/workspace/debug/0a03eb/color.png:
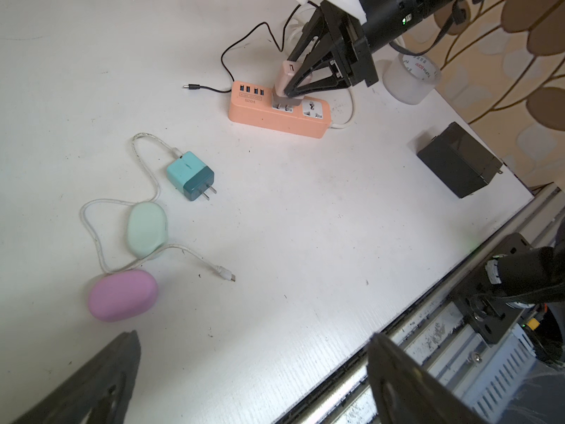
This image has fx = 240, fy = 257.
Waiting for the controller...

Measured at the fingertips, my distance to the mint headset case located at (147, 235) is 19.1 centimeters.
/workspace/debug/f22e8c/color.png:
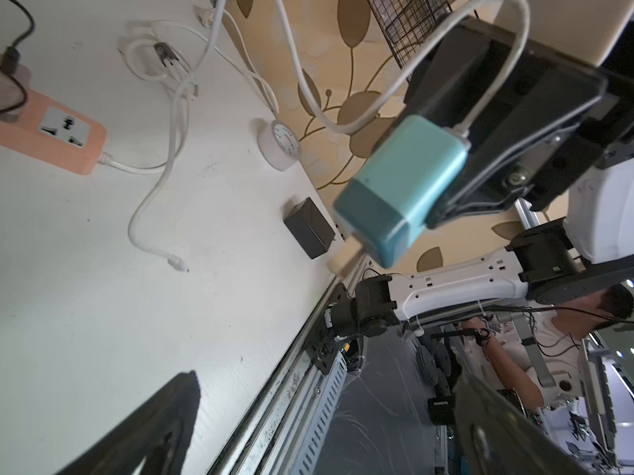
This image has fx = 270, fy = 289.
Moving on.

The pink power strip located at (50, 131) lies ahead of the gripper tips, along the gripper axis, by 20.7 centimeters.
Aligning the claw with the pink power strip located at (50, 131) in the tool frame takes 26.5 centimeters to the left and 5.7 centimeters up.
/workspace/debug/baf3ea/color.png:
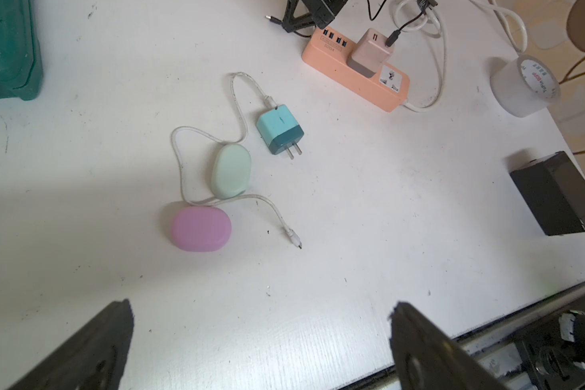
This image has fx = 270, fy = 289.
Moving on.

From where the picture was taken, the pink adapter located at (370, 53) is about 33.3 centimeters away.
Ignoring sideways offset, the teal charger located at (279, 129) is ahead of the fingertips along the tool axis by 23.2 centimeters.
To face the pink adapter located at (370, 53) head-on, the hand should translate 13.8 centimeters to the right and 5.4 centimeters up.
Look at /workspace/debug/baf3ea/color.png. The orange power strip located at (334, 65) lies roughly 34.6 centimeters from the fingertips.
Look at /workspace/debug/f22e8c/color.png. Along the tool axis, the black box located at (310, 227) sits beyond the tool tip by 41.7 centimeters.
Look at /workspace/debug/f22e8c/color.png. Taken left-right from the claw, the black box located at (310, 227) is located 3.2 centimeters to the left.
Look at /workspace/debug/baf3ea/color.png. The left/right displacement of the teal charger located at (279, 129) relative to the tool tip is 2.3 centimeters to the right.
